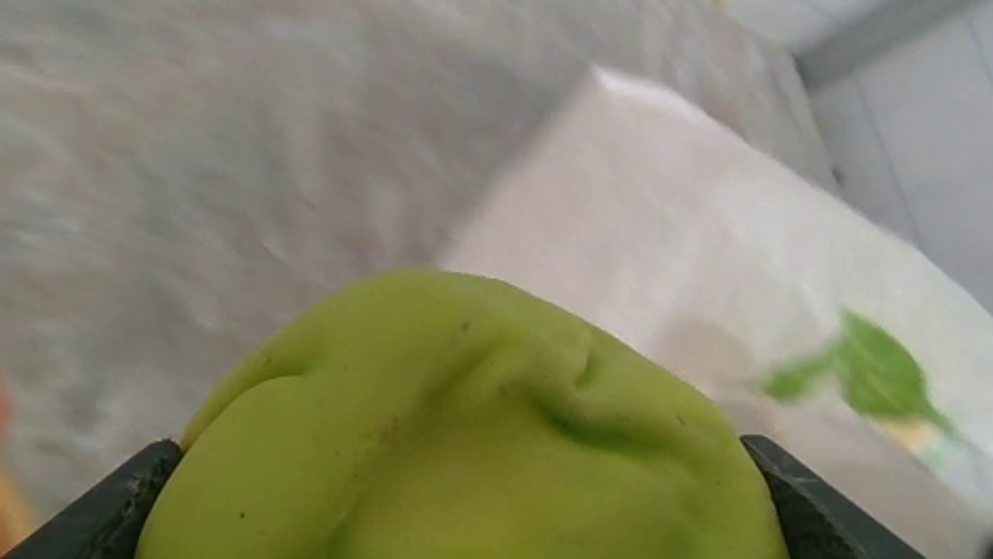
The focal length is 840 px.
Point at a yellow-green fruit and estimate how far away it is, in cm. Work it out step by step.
Location: (444, 497)
Edges: (165, 489), (765, 489)
Size in the image = 765 - 165 = 600 px
Actual size ~ 5.9 cm
Depth = focal length * actual size / size in the image = 840 * 5.9 / 600 = 8.3 cm
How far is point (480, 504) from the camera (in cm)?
7.8
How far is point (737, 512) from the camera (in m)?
0.082
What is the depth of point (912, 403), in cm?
19.9
